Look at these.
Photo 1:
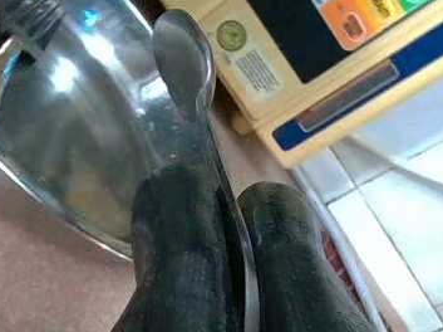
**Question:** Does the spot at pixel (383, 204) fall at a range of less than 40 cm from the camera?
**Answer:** No

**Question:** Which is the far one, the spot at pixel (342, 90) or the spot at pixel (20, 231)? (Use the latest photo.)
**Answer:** The spot at pixel (342, 90)

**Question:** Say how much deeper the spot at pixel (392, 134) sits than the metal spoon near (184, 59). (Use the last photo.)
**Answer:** 38.2 cm

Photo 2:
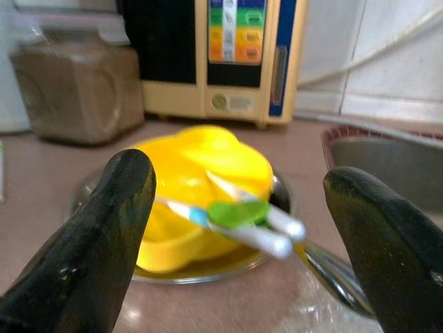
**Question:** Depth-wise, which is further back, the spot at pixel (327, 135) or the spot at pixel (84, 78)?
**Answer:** The spot at pixel (327, 135)

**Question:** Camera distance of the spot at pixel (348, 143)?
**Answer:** 43.4 cm

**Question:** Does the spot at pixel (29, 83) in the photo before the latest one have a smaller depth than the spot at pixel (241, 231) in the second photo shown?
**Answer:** No

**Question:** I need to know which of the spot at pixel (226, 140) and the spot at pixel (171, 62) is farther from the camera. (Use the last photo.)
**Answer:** The spot at pixel (171, 62)

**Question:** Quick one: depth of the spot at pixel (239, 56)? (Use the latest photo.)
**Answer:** 35.5 cm

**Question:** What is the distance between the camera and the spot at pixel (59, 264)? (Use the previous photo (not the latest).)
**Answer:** 14.9 cm

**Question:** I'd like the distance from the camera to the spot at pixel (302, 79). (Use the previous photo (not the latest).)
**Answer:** 33.6 cm

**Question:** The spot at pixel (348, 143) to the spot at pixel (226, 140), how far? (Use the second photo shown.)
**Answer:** 27.4 cm

